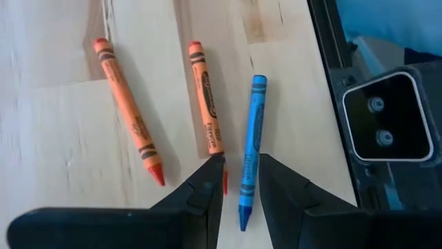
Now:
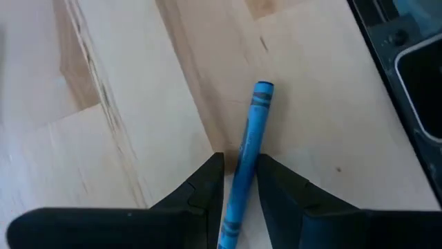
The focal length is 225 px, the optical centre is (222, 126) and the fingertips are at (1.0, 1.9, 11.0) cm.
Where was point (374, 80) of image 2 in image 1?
[328, 108]
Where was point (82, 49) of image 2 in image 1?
[105, 31]
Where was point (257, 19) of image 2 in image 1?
[251, 43]
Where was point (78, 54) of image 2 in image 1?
[100, 35]
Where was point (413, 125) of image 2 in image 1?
[349, 146]
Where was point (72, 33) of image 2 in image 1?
[99, 16]
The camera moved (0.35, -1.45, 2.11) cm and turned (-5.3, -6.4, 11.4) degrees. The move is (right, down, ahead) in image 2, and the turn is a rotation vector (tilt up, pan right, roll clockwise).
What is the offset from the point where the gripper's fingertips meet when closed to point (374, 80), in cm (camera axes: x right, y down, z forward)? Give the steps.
In image 1: (328, 108)
Lens distortion: small
Corrected for the turn = (328, 108) rotated by (5.3, 6.4, -11.4) degrees = (354, 60)
Parallax in x = 354 − 374 = -20 px
Pixels from centre = 354 − 222 = 132 px
Depth = (focal length × move right − pixels from centre × move ahead) / parallax = (225 × 0.35 − 132 × 2.11) / (-20) = (78.75 − 278.52) / (-20) = -199.77 / (-20) = 10.0 cm
Right of the camera ≈ 6.9 cm
Down from the camera ≈ -2.1 cm
Offset = (right, down, depth) − fingertips = (6.9, -2.1, 10.0) − (1.0, 1.9, 11.0) = (5.9, -4.0, -1.0) cm
Between the fingers? no
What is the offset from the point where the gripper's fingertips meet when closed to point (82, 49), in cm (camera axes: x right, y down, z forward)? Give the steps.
In image 1: (105, 31)
Lens distortion: small
Corrected for the turn = (105, 31) rotated by (5.3, 6.4, -11.4) degrees = (114, 34)
Parallax in x = 114 − 82 = 32 px
Pixels from centre = 114 − 222 = -108 px
Depth = (focal length × move right − pixels from centre × move ahead) / parallax = (225 × 0.35 − (-108) × 2.11) / 32 = (78.75 − (-227.88)) / 32 = 306.63 / 32 = 9.6 cm
Right of the camera = (x − centre x) × depth / focal length = (82 − 222) × 9.6 / 225 = -6.0 cm
Down from the camera = (y − centre y) × depth / focal length = (49 − 126) × 9.6 / 225 = -3.3 cm
Offset = (right, down, depth) − fingertips = (-6.0, -3.3, 9.6) − (1.0, 1.9, 11.0) = (-7.0, -5.2, -1.4) cm
Between the fingers? no
